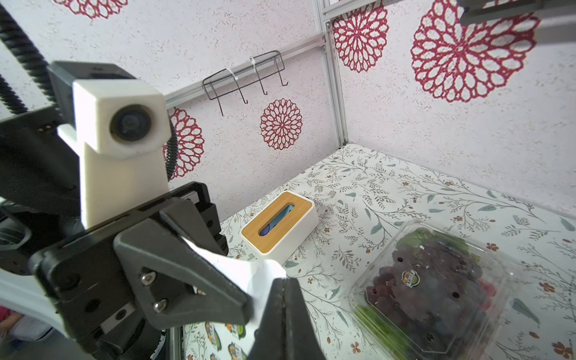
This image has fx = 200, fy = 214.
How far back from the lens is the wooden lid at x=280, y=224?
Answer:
Around 49.2 cm.
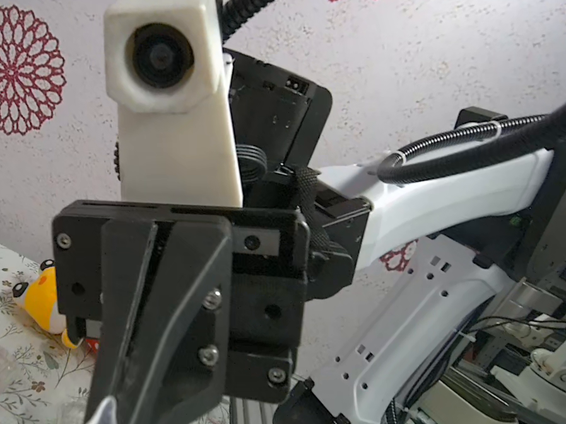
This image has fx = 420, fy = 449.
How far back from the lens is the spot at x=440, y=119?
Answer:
Around 74.3 cm.
